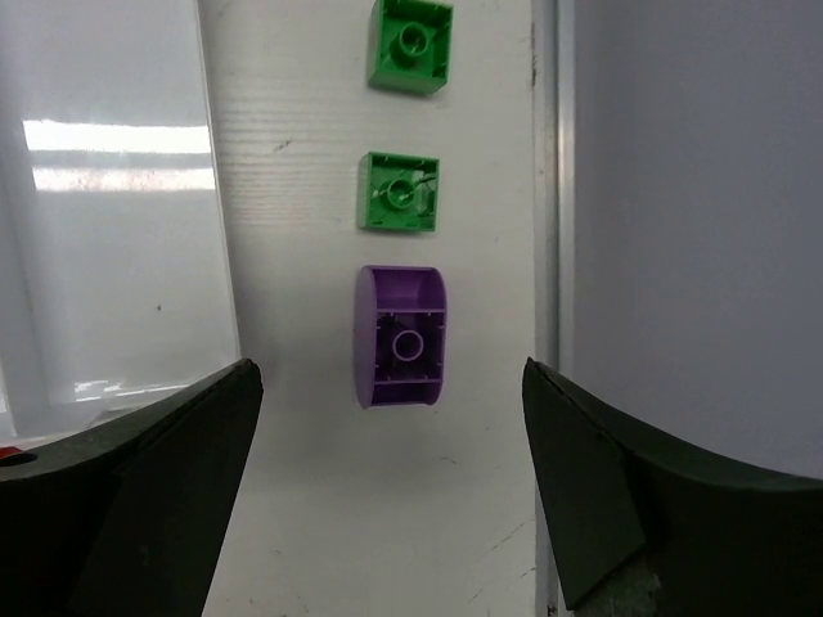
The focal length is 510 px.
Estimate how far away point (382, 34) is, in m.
0.209
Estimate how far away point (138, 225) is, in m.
0.208
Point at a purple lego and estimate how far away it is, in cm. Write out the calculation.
Location: (401, 301)
Endpoints: (399, 266), (399, 404)
Apparent size = 404 - 266 = 138 px
Actual size ≈ 6.1 cm
Distance = focal length * actual size / apparent size = 510 * 6.1 / 138 = 22.5 cm
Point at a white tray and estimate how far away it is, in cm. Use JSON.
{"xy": [118, 305], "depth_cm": 21.0}
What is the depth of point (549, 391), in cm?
12.4
